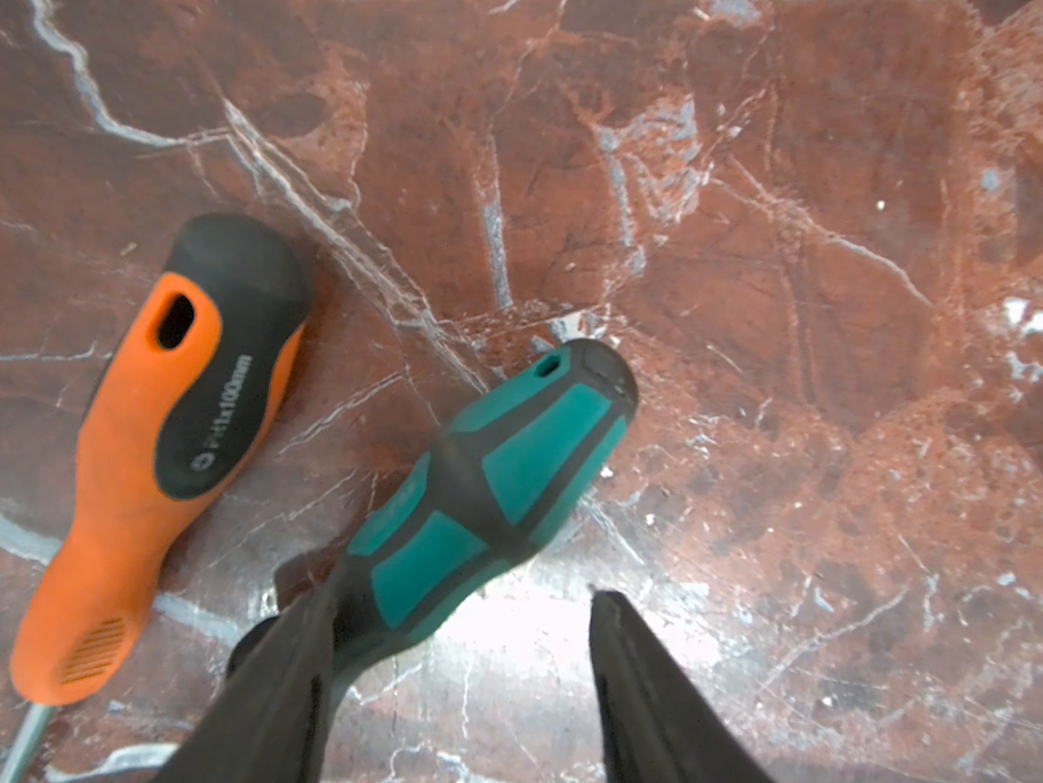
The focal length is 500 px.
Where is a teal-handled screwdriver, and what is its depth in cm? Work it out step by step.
Location: (490, 493)
Endpoints: (355, 535), (443, 621)
Apparent span = sqrt((443 - 355)^2 + (621 - 535)^2) = 123 px
Real span: about 2.4 cm
Depth = focal length * real span / apparent span = 500 * 2.4 / 123 = 9.8 cm
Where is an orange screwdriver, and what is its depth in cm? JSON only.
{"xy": [187, 400], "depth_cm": 8.6}
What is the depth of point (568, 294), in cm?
11.7
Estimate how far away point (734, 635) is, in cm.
12.5
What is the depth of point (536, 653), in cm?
12.4
